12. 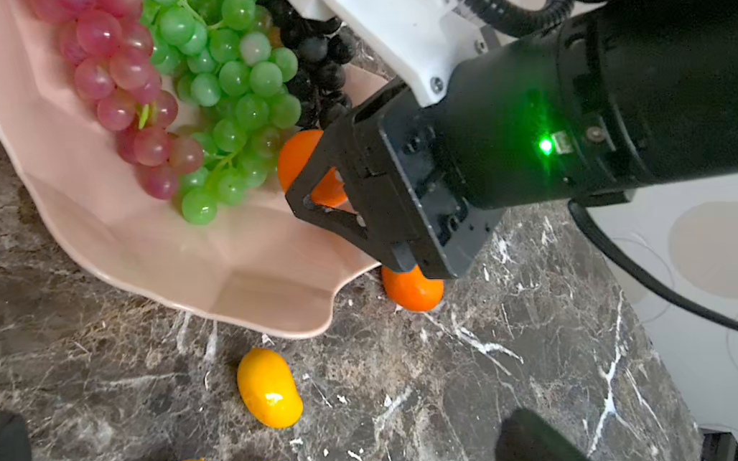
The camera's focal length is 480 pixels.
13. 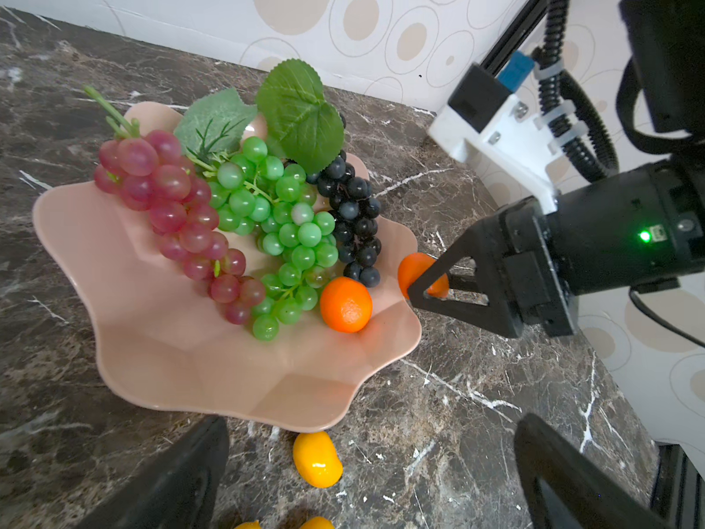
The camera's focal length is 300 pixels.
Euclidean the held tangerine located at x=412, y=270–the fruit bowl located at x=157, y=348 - 0.171 m
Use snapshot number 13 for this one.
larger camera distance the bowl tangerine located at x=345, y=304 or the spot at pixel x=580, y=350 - the spot at pixel x=580, y=350
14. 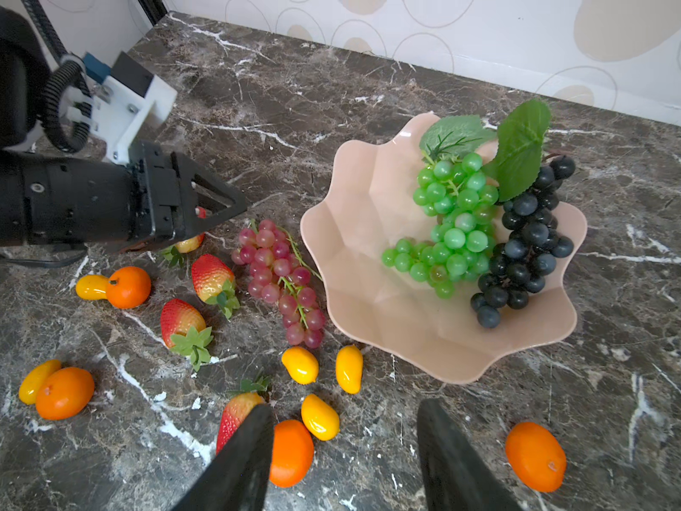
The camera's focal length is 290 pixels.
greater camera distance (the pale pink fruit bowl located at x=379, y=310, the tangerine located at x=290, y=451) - the pale pink fruit bowl
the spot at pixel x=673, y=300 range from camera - 0.282 m
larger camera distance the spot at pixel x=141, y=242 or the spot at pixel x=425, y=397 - the spot at pixel x=425, y=397
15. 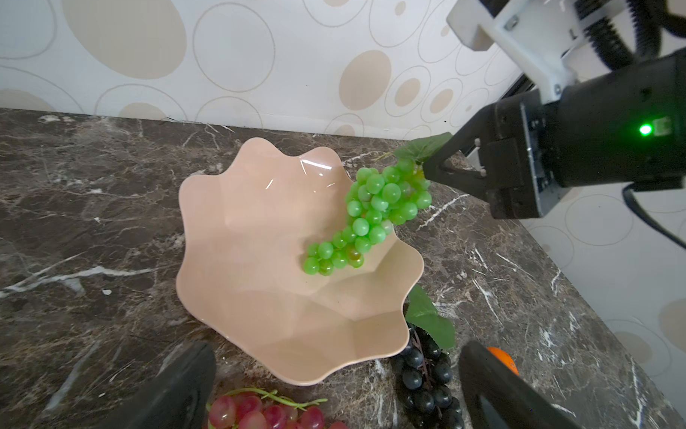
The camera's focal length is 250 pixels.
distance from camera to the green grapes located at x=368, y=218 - 0.268 m
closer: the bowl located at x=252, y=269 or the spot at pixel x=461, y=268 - the bowl located at x=252, y=269
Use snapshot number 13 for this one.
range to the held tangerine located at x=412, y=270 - 0.229 m
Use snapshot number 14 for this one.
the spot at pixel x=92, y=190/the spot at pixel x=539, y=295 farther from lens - the spot at pixel x=539, y=295
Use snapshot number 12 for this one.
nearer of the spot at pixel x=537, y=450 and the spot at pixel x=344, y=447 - the spot at pixel x=537, y=450
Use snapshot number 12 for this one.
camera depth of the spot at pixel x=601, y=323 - 0.577 m
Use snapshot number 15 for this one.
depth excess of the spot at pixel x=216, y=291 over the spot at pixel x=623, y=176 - 0.066 m
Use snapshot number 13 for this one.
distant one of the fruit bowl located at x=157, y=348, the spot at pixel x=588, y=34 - the spot at pixel x=588, y=34
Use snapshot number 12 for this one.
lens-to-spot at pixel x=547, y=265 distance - 0.545 m
